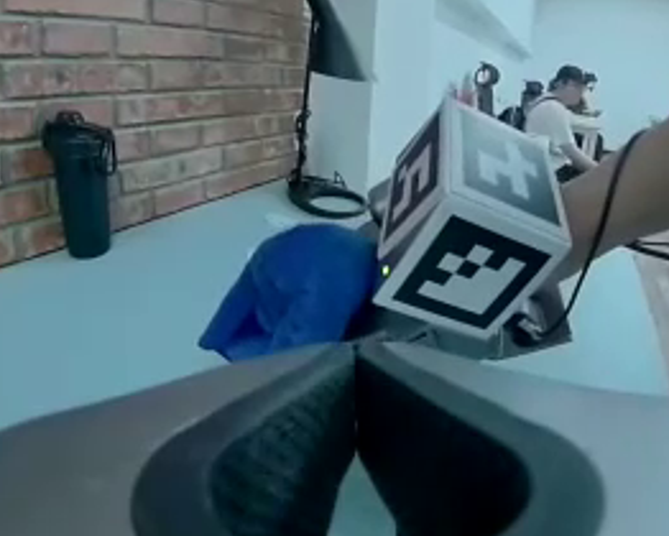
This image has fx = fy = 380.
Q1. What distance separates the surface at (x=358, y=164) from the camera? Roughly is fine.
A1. 100 cm.

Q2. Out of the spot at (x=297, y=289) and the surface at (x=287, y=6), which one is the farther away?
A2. The surface at (x=287, y=6).

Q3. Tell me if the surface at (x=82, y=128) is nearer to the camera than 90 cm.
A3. Yes.

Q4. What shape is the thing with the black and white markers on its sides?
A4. It is shaped like a cube.

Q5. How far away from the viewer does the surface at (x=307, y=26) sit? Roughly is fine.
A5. 87 cm.

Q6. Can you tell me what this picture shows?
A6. Past the dark jaws of a gripper, a pale table holds a crumpled blue item and a dark bottle by a wall, with a marker-covered box near someone's arm and people in the background.

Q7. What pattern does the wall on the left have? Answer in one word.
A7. Brick

